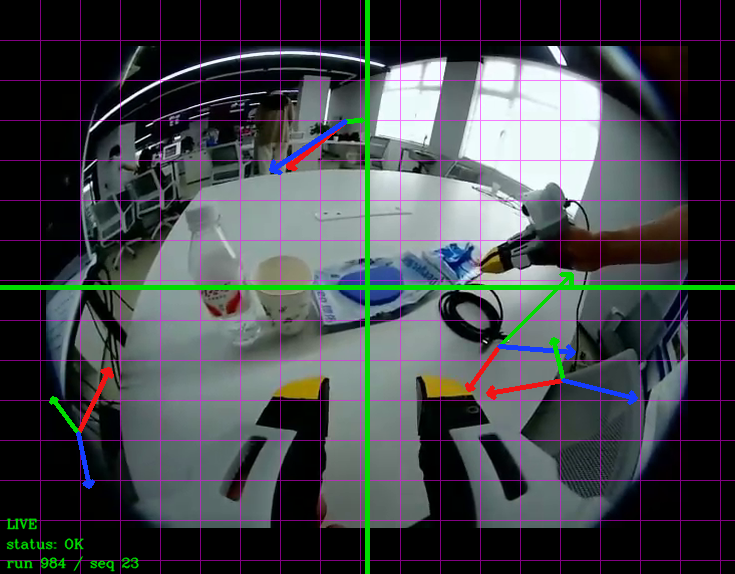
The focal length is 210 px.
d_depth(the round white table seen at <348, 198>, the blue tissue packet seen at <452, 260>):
0.243 meters
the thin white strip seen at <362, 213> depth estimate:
0.555 meters
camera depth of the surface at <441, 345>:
0.268 meters
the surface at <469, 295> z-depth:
0.345 meters
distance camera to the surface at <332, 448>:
0.155 meters
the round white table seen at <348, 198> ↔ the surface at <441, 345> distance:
0.541 meters
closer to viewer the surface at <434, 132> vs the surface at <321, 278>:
the surface at <321, 278>
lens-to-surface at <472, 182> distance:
2.256 meters
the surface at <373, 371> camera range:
0.228 meters
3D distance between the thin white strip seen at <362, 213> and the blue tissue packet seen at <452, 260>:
0.287 meters
